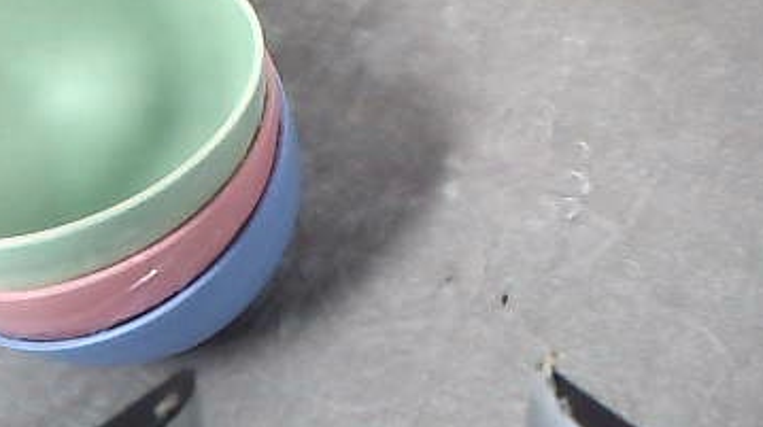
[INFO] the blue bowl @ [230, 285] fingertip range: 7.9in
[INFO] the green bowl @ [64, 105] axial distance ahead of gripper: 10.7in
[INFO] the green bowl @ [64, 105] offset from gripper (L/R): 4.9in to the left
